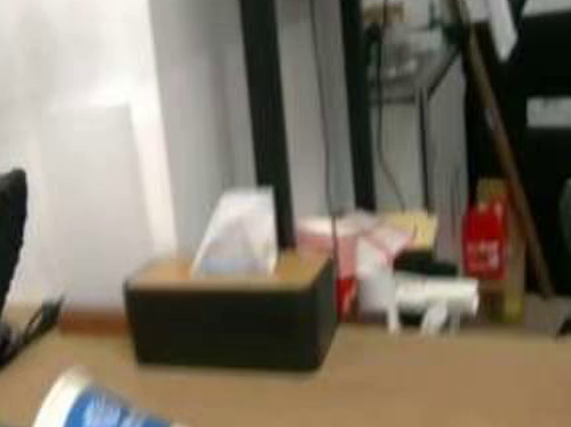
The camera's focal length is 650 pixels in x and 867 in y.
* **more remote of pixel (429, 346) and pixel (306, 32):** Pixel (306, 32).
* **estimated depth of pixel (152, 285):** 735 mm.
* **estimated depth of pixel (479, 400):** 637 mm.
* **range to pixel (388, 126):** 1768 mm.
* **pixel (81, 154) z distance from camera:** 805 mm.
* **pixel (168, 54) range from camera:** 825 mm.
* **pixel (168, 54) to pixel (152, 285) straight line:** 233 mm.
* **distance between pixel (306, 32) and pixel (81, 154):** 488 mm.
